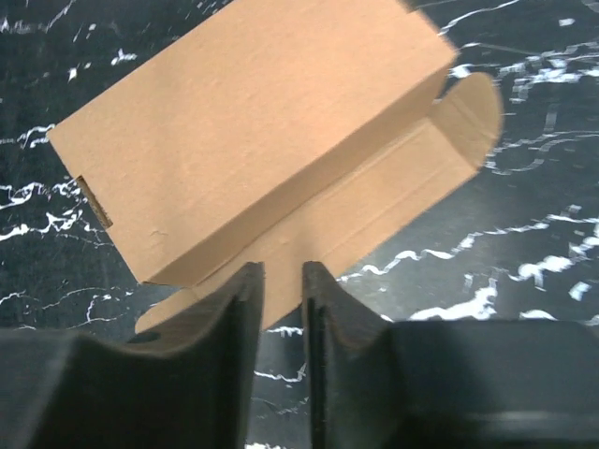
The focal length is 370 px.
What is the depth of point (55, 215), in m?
0.23
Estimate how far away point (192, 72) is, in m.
0.18
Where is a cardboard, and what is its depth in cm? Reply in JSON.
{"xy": [282, 139], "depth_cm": 17.2}
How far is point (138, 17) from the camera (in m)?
0.24
